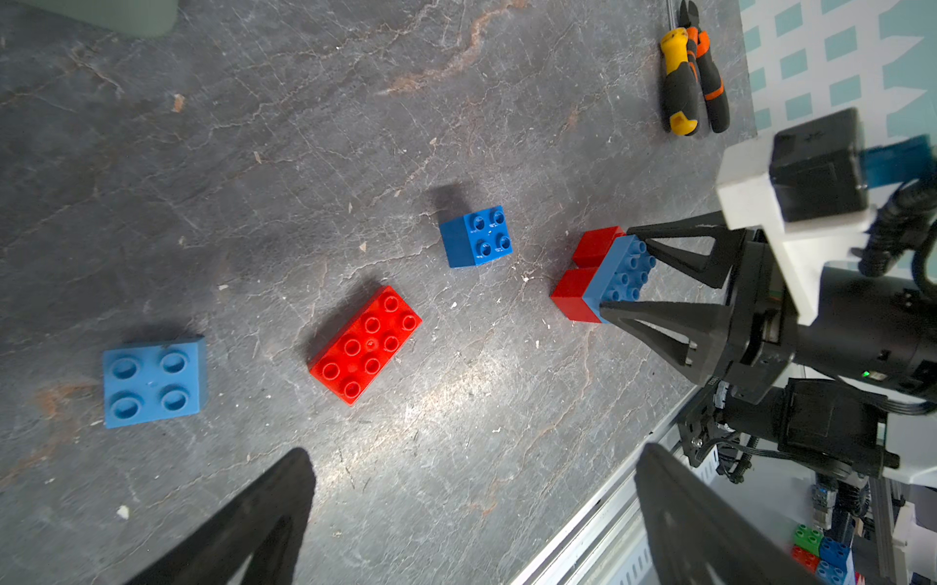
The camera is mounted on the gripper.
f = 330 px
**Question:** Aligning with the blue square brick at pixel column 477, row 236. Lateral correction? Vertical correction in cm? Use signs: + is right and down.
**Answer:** [+0.4, -1.7]

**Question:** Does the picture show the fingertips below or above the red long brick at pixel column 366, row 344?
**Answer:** below

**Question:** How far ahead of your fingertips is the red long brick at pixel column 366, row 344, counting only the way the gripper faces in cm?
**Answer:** 9.8

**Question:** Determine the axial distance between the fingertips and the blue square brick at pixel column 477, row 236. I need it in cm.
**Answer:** 14.3

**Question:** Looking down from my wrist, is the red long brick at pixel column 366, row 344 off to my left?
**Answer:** yes

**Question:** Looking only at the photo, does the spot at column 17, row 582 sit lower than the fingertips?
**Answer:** yes

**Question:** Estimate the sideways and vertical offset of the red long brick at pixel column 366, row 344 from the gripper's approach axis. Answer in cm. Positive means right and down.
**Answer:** [-6.3, +3.1]

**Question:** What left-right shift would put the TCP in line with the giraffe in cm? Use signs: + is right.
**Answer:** +8.6

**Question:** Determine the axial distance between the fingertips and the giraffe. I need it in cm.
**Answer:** 17.6

